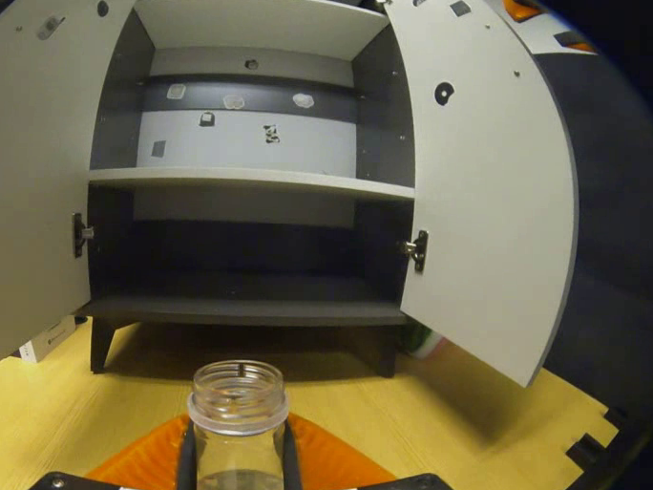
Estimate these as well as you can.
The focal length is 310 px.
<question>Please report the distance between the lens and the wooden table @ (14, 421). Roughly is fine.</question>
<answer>~16 centimeters.</answer>
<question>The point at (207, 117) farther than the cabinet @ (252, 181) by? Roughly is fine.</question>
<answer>~20 centimeters.</answer>
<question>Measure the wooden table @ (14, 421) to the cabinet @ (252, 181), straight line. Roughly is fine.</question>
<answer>~50 centimeters.</answer>
